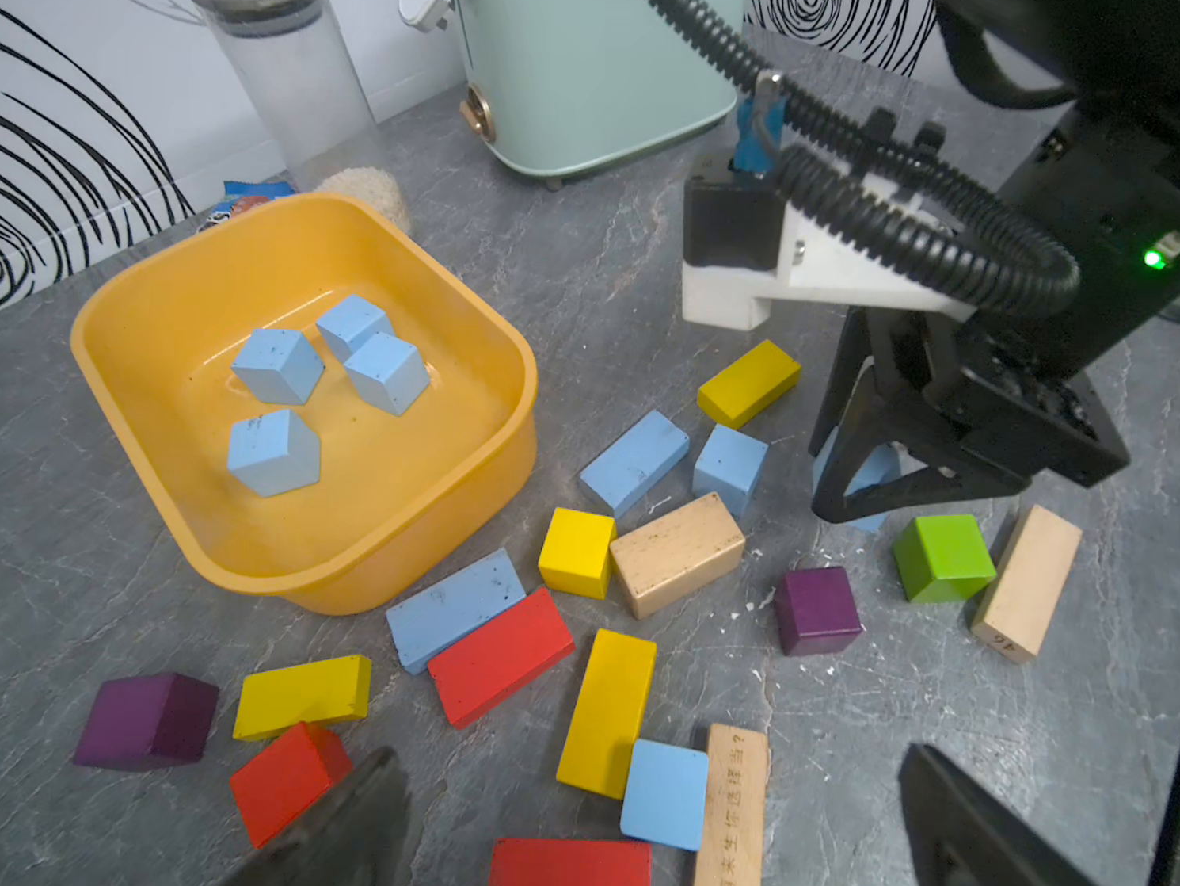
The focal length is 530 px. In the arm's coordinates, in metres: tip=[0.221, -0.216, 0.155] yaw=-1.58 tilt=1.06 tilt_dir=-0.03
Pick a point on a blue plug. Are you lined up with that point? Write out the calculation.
Blue plug: pixel (756, 133)
Spot straight below the gripper: (644, 797)
Offset right in the picture: about 0.030 m
Offset up in the picture: about 0.141 m
Picture right, in the arm's axes = (cos(yaw), sin(yaw)) = (cos(-1.58), sin(-1.58)) = (-0.009, -1.000)
Picture up, in the arm's axes = (-sin(yaw), cos(yaw)) = (1.000, -0.009)
Move = offset right * picture right + offset up * picture up = 0.030 * (-0.009, -1.000) + 0.141 * (1.000, -0.009) = (0.141, -0.031) m
Target = tip + move = (0.221, -0.216) + (0.141, -0.031) = (0.362, -0.247) m
Distance to move = sqrt(0.141^2 + (-0.031)^2) = 0.144 m
Lined up (within 0.02 m)? 0.144 >= 0.02, so no
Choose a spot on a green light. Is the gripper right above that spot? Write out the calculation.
Green light: pixel (1152, 259)
Spot straight below the gripper: (644, 797)
Offset right in the picture: about 0.129 m
Offset up in the picture: about 0.102 m
Picture right, in the arm's axes = (cos(yaw), sin(yaw)) = (cos(-1.58), sin(-1.58)) = (-0.009, -1.000)
Picture up, in the arm's axes = (-sin(yaw), cos(yaw)) = (1.000, -0.009)
Move = offset right * picture right + offset up * picture up = 0.129 * (-0.009, -1.000) + 0.102 * (1.000, -0.009) = (0.101, -0.130) m
Target = tip + move = (0.221, -0.216) + (0.101, -0.130) = (0.322, -0.346) m
Distance to move = sqrt(0.101^2 + (-0.130)^2) = 0.165 m
Lined up (within 0.02 m)? 0.165 >= 0.02, so no
